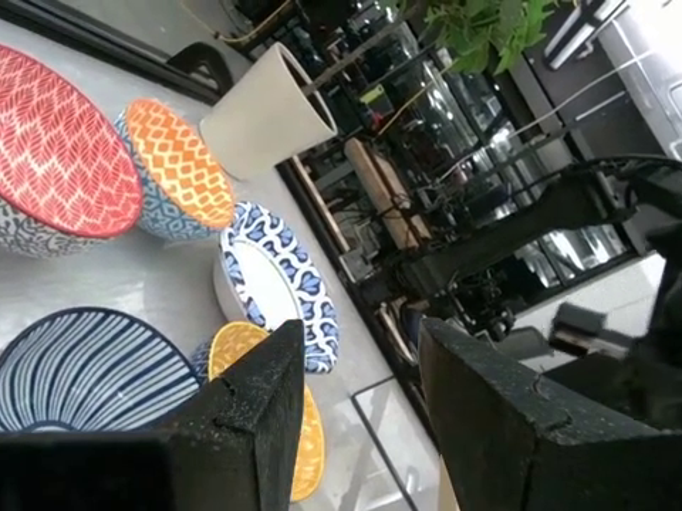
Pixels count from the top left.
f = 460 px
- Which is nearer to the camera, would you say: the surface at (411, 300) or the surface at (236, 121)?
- the surface at (236, 121)
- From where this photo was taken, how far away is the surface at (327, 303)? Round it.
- 20 inches
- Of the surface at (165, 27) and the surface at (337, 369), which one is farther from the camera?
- the surface at (165, 27)
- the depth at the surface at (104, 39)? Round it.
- 17 inches
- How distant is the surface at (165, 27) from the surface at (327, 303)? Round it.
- 110 inches
